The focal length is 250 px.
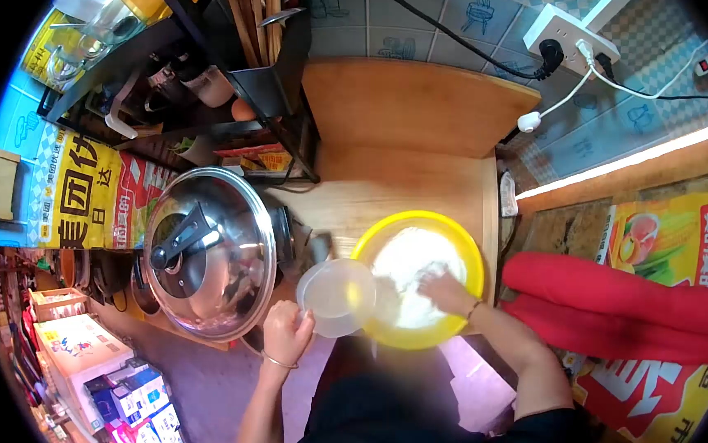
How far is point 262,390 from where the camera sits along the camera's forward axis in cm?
29.3

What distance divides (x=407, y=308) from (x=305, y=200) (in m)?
0.380

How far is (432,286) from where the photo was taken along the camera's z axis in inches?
21.46

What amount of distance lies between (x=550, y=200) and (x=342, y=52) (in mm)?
748

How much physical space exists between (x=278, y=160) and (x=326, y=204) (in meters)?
0.184

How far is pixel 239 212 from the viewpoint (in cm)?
45.5

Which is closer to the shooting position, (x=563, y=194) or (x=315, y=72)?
(x=315, y=72)

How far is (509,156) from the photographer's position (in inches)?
26.70

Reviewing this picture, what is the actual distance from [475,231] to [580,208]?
0.322 metres

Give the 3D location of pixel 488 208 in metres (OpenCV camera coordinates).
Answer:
(0.368, -0.036, 0.624)

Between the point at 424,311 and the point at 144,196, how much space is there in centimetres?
74.7

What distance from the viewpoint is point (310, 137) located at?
600 mm

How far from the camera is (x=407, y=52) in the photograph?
0.328 m

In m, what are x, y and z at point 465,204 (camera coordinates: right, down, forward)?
(0.299, -0.046, 0.636)

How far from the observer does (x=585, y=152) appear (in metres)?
0.397

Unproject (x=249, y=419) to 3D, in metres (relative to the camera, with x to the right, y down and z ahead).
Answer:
(-0.170, 0.305, 0.278)

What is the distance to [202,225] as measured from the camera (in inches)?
12.75

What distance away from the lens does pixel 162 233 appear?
1.345 feet

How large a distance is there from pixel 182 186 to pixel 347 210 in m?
0.410
